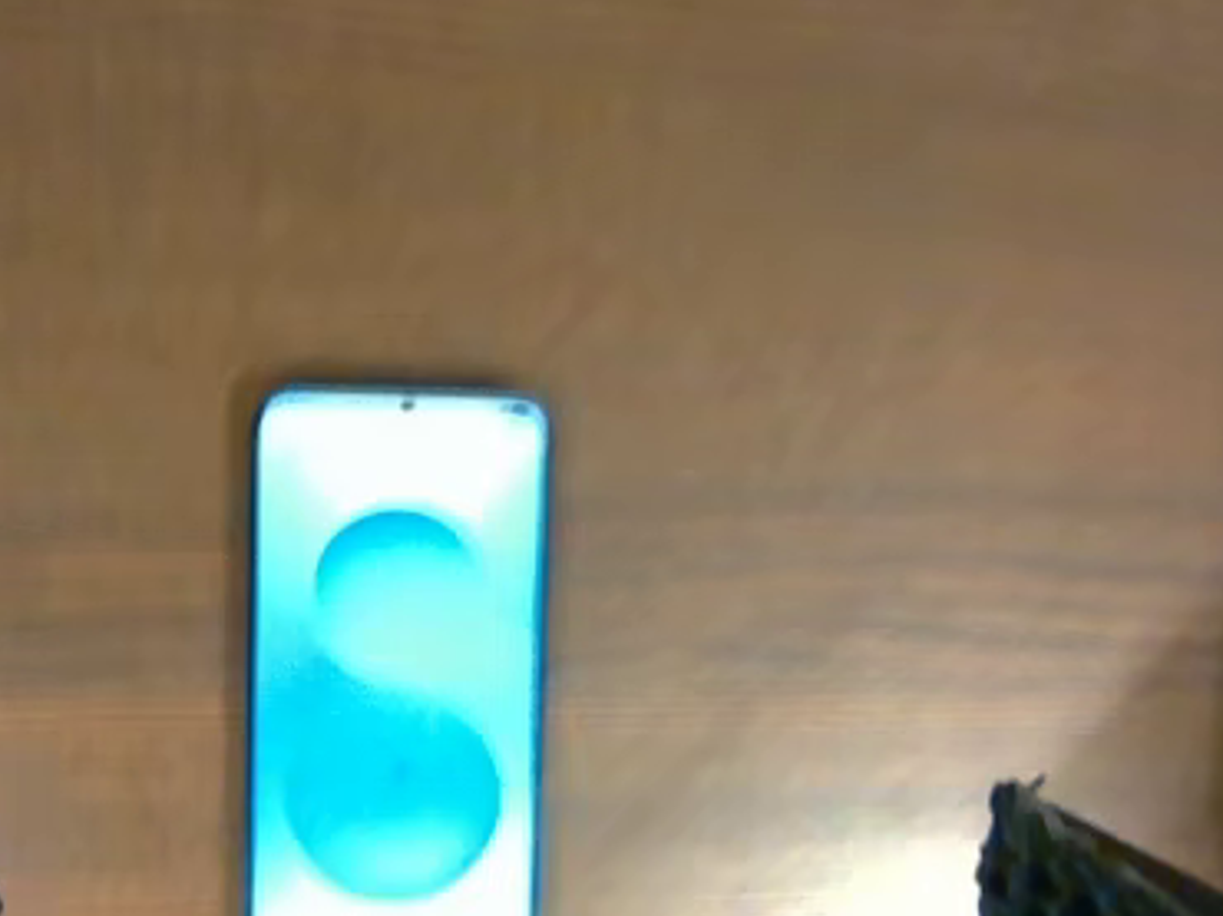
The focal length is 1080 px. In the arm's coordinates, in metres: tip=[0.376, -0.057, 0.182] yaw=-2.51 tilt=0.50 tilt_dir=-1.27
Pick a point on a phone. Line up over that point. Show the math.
Phone: at (398, 586)
Spot straight below the gripper: (356, 624)
Offset right in the image ~ 0.010 m
Offset up in the image ~ 0.009 m
Image right, in the arm's axes = (cos(yaw), sin(yaw)) = (cos(-2.51), sin(-2.51)) = (-0.807, -0.590)
Image up, in the arm's axes = (-sin(yaw), cos(yaw)) = (0.590, -0.807)
Move = offset right * image right + offset up * image up = 0.010 * (-0.807, -0.590) + 0.009 * (0.590, -0.807) = (-0.003, -0.013) m
Target = tip + move = (0.376, -0.057) + (-0.003, -0.013) = (0.373, -0.070) m
Distance to move = sqrt((-0.003)**2 + (-0.013)**2) = 0.013 m
Lined up before moving (within 0.02 m)? 0.013 < 0.02, so yes
